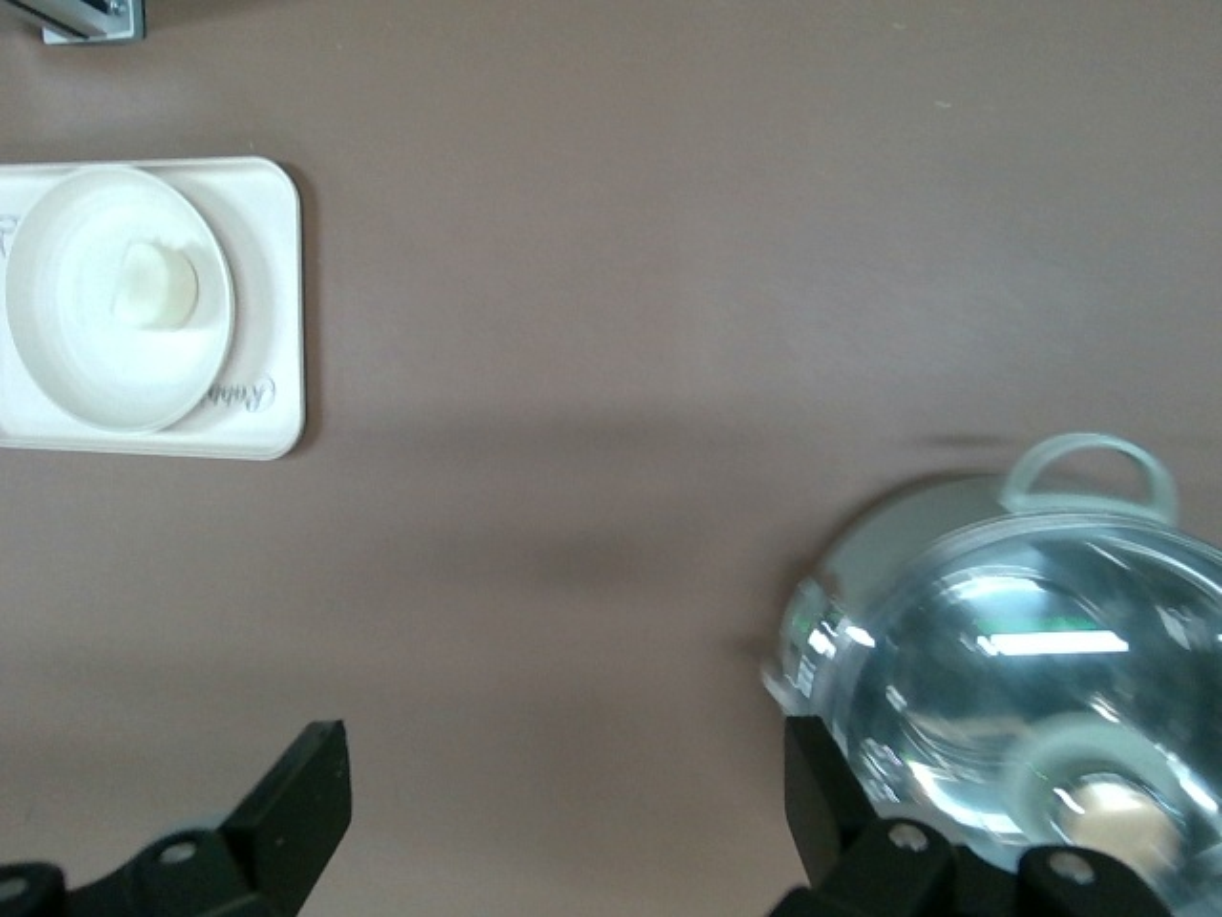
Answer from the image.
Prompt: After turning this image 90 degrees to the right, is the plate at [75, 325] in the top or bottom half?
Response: top

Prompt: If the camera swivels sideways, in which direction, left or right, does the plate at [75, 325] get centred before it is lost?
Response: left

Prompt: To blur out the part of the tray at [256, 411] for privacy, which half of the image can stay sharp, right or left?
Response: right

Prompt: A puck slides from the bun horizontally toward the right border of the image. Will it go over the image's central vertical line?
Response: yes

